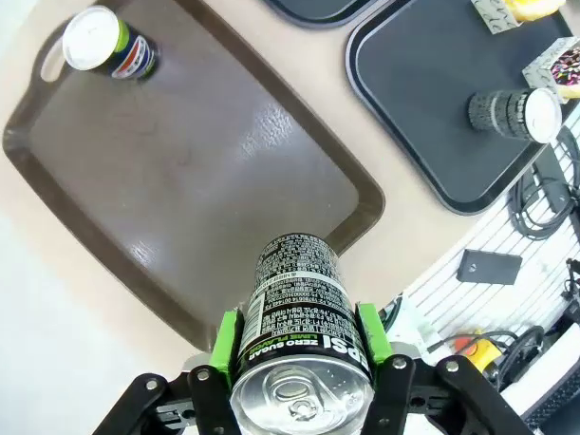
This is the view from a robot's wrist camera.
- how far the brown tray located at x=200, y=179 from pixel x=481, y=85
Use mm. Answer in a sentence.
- The vector from the brown tray located at x=200, y=179 to pixel x=481, y=85 has a length of 348mm.
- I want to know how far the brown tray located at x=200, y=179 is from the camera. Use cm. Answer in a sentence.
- In this image, the depth of the brown tray located at x=200, y=179 is roughly 35.9cm.
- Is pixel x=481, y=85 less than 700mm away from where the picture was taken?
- yes
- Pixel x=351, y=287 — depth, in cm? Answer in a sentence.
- The depth of pixel x=351, y=287 is 41.4cm.
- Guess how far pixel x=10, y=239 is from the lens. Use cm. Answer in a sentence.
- Pixel x=10, y=239 has a depth from the camera of 36.3cm.
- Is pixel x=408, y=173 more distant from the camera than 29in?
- no
